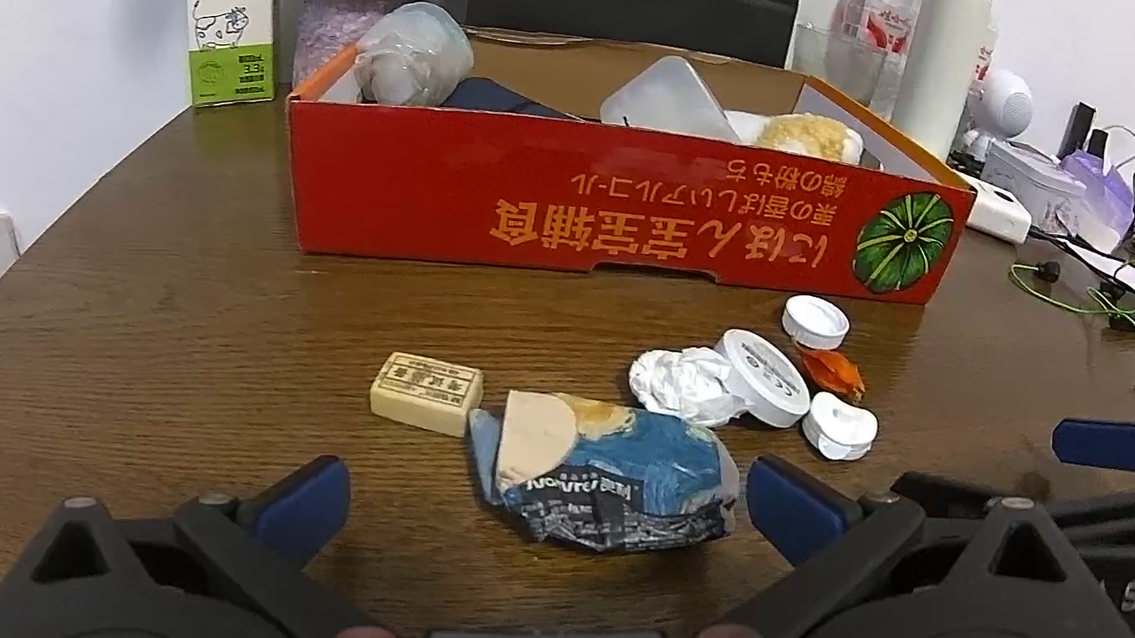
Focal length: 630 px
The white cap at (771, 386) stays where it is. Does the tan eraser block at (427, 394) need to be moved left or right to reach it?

Right.

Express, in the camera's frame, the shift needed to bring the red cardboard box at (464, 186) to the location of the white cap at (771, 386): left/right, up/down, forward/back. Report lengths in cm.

Right 10.9 cm, then down 7.6 cm, then back 5.1 cm.

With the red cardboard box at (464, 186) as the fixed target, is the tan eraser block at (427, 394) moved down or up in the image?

Up.

